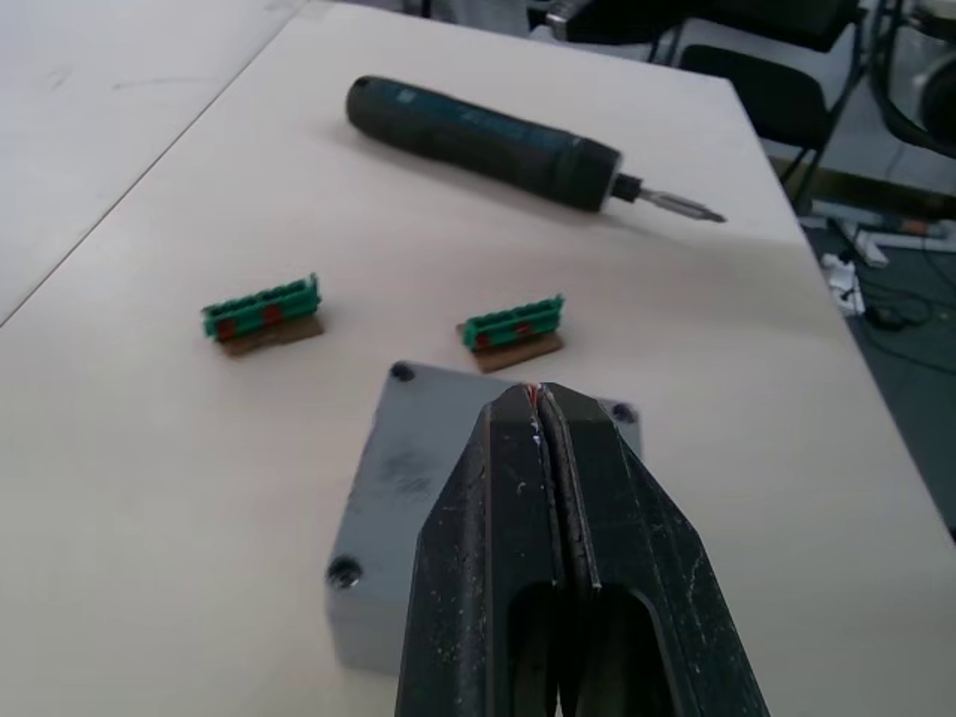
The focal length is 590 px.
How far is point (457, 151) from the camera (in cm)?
32.4
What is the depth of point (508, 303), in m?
0.27
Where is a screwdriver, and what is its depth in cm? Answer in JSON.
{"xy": [572, 171], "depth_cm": 30.7}
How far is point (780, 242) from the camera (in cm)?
33.9
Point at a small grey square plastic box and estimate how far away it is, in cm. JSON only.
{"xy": [429, 407], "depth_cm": 16.0}
